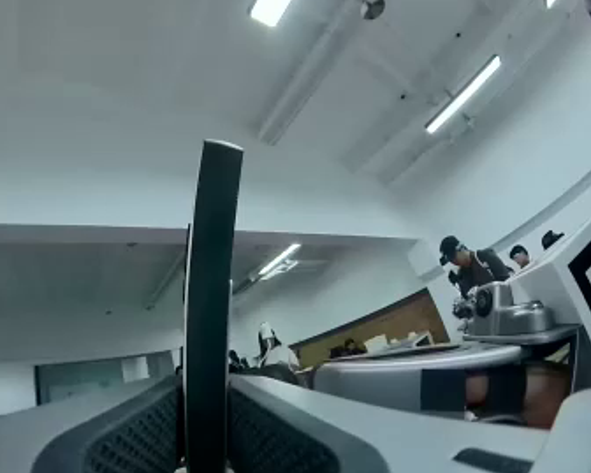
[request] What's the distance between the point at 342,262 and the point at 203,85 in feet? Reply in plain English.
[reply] They're about 16.3 ft apart.
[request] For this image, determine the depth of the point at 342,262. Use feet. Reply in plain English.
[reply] It's about 21.5 ft away.
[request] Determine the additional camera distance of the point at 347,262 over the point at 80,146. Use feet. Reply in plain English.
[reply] Depth difference is 15.8 ft.
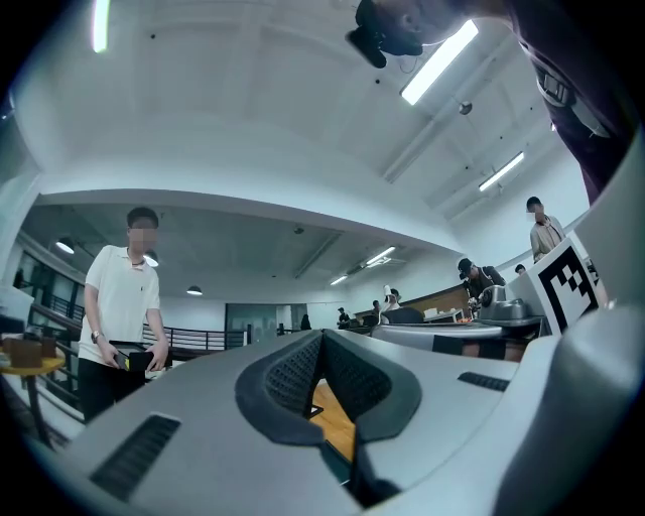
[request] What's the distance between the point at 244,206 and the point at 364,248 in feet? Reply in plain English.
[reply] They're about 15.3 ft apart.
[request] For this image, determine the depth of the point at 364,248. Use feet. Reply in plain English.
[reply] It's about 17.8 ft away.
